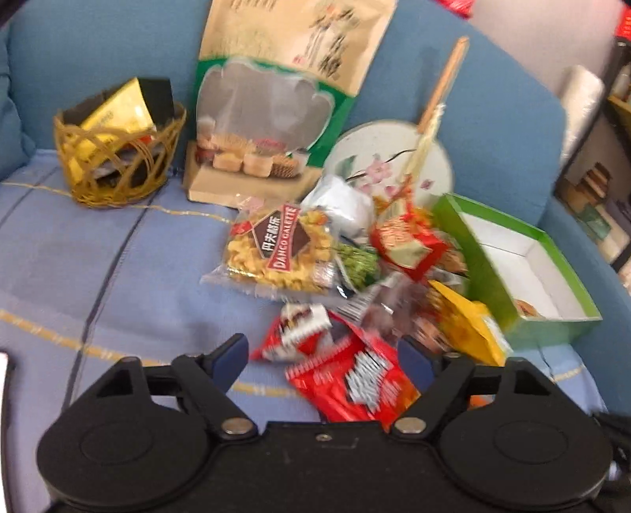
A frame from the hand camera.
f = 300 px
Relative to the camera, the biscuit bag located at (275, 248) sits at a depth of 23.2cm.
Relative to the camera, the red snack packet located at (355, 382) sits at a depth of 17.7cm.
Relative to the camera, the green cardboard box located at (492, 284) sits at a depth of 27.4cm.
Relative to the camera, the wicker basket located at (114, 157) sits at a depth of 18.9cm.
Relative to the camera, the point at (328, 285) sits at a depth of 23.0cm.
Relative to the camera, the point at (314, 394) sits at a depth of 17.3cm.
